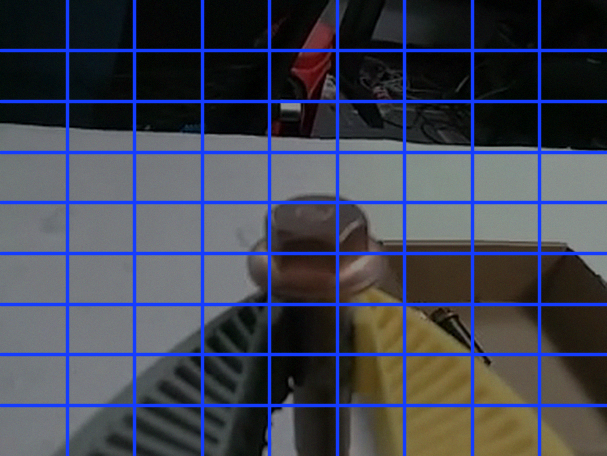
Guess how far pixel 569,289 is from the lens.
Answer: roughly 44.9 cm
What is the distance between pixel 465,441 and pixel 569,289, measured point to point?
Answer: roughly 39.4 cm
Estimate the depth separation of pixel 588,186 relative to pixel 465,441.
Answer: roughly 52.7 cm
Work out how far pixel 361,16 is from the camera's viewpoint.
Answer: roughly 151.7 cm
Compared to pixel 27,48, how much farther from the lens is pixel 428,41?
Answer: roughly 139.2 cm
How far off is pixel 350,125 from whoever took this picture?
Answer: roughly 151.0 cm
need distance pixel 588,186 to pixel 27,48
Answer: roughly 45.8 cm
